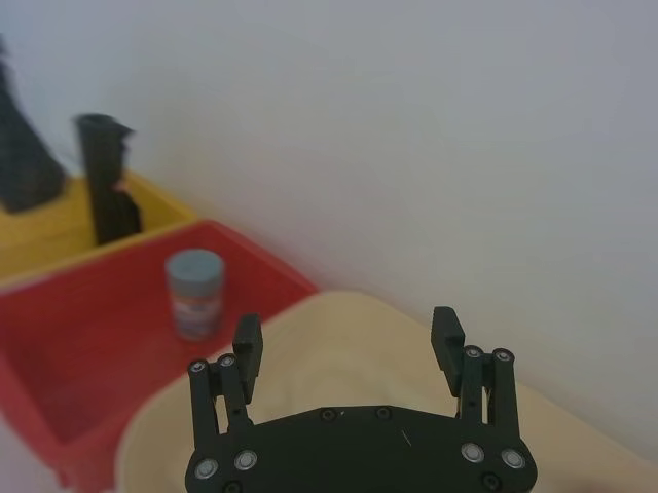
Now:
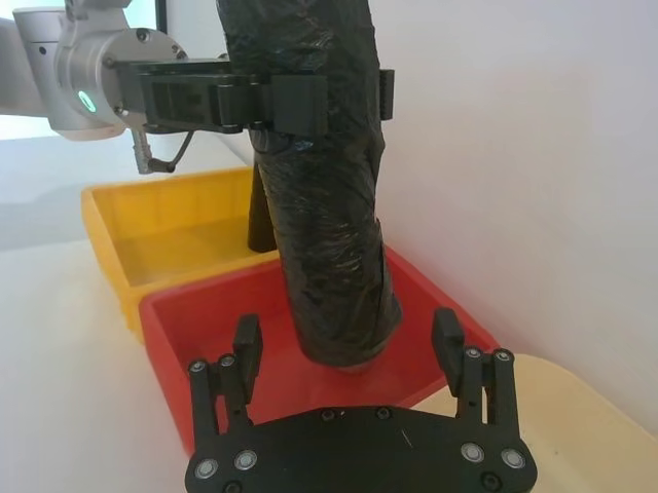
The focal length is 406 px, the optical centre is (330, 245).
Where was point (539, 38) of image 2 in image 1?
[295, 29]
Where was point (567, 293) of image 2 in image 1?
[360, 233]
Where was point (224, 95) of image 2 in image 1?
out of view
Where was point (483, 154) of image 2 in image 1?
[280, 130]
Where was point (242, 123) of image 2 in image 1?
moved
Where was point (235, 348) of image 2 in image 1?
on the gripper
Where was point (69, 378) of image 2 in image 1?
out of view
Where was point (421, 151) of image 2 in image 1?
[236, 136]
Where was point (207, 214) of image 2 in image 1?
[47, 226]
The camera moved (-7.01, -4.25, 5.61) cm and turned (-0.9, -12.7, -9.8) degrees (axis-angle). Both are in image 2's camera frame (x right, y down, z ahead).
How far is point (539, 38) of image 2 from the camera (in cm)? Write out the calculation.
Same point in image 1: (295, 29)
Lens distortion: small
Without the rotation = (295, 29) rotated by (0.9, 12.7, 9.8) degrees = (424, 22)
Shift in x = 424 - 539 = -115 px
Pixels from centre = 424 - 330 = 94 px
Depth = (focal length * move right - pixels from centre * move ahead) / shift = (406 * (-7.01) - 94 * 5.61) / (-115) = (-2846.06 - 527.34) / (-115) = -3373.4 / (-115) = 29.3 cm
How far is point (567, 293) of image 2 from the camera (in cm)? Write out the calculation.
Same point in image 1: (360, 233)
Lens distortion: small
Without the rotation = (360, 233) rotated by (0.9, 12.7, 9.8) degrees = (455, 239)
Shift in x = 455 - 567 = -112 px
Pixels from centre = 455 - 330 = 125 px
Depth = (focal length * move right - pixels from centre * move ahead) / shift = (406 * (-7.01) - 125 * 5.61) / (-112) = (-2846.06 - 701.25) / (-112) = -3547.31 / (-112) = 31.7 cm
